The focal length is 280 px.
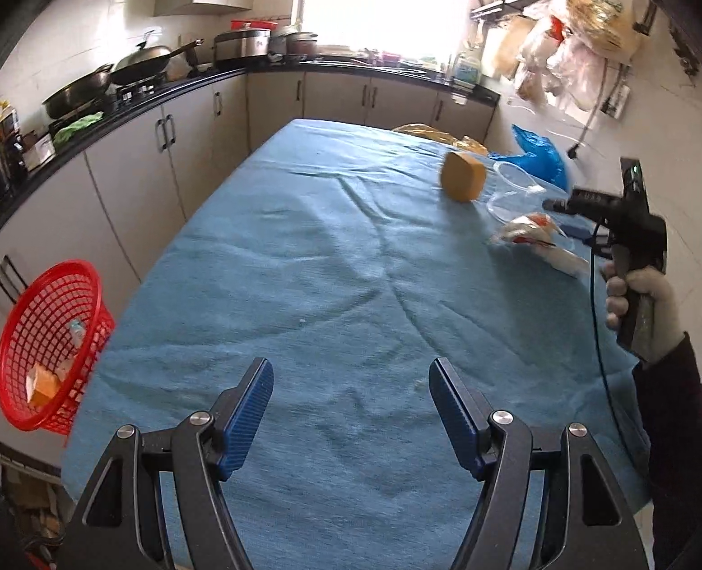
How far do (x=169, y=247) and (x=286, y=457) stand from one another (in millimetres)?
224

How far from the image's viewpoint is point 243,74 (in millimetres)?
1144

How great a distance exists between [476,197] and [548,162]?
25.76 inches

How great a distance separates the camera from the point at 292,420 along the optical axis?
15.6 cm

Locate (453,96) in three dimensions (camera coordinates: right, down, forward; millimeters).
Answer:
(567, -1048, 1200)

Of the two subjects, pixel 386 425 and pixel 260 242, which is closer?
pixel 386 425

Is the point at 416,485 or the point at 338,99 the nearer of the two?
the point at 416,485

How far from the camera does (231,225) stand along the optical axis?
0.878 ft

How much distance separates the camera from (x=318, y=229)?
0.28 m

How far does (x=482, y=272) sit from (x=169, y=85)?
1365 mm

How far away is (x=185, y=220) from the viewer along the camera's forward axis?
3.602 feet

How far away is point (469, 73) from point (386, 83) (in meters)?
0.70

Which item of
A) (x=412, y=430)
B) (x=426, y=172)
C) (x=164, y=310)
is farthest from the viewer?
(x=426, y=172)

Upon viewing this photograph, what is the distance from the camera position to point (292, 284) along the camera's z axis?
0.747 feet

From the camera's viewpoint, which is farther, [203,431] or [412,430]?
[412,430]

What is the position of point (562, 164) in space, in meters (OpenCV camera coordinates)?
(0.702, -0.404, 0.660)

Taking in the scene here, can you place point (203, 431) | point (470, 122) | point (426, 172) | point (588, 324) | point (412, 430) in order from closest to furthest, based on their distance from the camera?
1. point (203, 431)
2. point (412, 430)
3. point (588, 324)
4. point (426, 172)
5. point (470, 122)

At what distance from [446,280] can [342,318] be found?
11.2cm

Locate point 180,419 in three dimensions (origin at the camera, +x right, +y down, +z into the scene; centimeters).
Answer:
(-11.1, 8.7, 14.0)

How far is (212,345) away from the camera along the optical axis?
0.18 meters

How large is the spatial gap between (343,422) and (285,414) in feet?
0.12

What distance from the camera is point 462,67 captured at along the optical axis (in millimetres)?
1323

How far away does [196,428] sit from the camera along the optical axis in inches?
2.58
